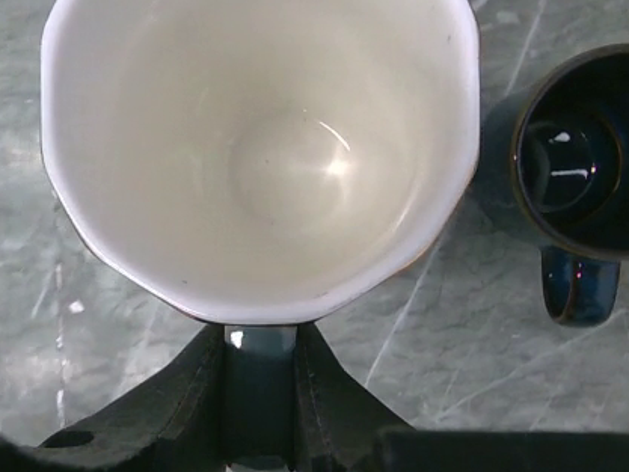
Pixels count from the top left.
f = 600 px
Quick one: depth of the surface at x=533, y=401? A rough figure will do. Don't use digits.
Twenty-seven centimetres

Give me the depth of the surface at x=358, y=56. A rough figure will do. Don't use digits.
Twelve centimetres

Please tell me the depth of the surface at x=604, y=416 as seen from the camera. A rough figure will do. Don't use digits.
Twenty-six centimetres

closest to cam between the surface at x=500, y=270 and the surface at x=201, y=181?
The surface at x=201, y=181

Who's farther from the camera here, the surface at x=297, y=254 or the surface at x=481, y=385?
The surface at x=481, y=385

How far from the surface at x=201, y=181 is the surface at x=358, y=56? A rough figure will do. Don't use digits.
Four centimetres

